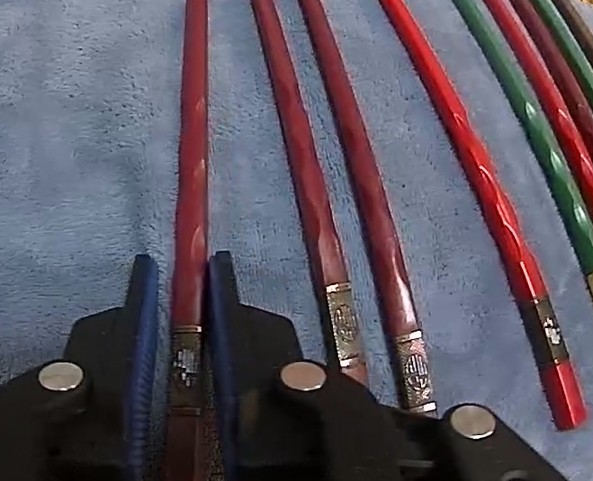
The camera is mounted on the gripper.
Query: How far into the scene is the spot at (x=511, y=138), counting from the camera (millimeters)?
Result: Approximately 170 mm.
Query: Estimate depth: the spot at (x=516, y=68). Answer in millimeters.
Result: Approximately 183 mm.
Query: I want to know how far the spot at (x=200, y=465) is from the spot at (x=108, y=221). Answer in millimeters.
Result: Approximately 61 mm.
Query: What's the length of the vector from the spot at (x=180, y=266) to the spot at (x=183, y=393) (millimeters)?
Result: Approximately 30 mm.
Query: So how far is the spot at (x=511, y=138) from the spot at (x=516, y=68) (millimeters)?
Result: Approximately 32 mm.
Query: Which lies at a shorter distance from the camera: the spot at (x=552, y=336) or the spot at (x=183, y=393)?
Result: The spot at (x=183, y=393).
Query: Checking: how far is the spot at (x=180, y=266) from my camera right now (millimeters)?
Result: Approximately 127 mm.
